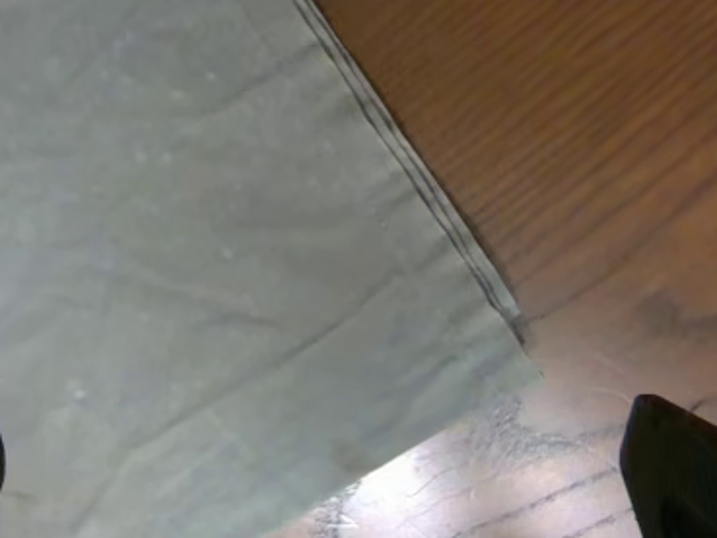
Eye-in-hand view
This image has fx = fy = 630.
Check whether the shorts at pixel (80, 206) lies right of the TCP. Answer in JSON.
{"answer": false}
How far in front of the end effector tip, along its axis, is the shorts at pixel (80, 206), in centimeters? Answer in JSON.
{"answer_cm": 16}
